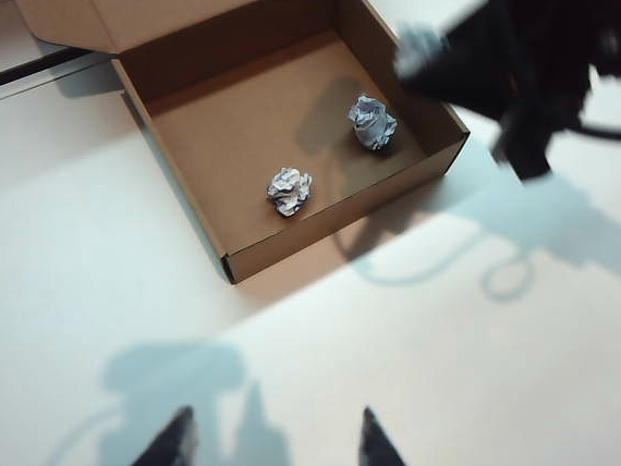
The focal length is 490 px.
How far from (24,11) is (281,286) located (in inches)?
10.30

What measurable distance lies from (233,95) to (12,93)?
0.190 m

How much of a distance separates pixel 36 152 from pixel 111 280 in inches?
5.22

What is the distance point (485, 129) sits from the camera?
440 millimetres

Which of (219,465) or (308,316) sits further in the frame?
(308,316)

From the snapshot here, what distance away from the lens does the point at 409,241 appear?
1.307 ft

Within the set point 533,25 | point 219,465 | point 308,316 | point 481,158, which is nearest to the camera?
point 533,25

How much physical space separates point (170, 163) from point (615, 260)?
35.6 centimetres

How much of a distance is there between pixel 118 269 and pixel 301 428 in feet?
0.593

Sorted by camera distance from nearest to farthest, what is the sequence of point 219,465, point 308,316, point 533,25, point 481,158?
1. point 533,25
2. point 219,465
3. point 308,316
4. point 481,158

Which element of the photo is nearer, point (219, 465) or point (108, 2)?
point (219, 465)

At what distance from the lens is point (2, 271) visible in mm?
380

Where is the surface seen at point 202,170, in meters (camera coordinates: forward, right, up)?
(0.417, -0.091, 0.052)

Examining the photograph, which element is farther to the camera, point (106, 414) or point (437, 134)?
point (437, 134)

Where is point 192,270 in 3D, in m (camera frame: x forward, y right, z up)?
(0.384, -0.091, -0.029)

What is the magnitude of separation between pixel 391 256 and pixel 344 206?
6.6 cm

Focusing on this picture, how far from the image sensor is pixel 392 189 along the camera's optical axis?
38.4cm

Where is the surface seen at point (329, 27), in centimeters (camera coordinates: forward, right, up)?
(47.5, 1.8, 19.7)

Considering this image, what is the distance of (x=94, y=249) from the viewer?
15.29 inches

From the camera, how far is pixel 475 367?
36.3 centimetres

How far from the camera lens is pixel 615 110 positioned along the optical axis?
0.452 meters

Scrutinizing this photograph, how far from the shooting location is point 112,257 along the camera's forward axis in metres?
0.386

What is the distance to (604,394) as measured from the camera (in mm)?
359
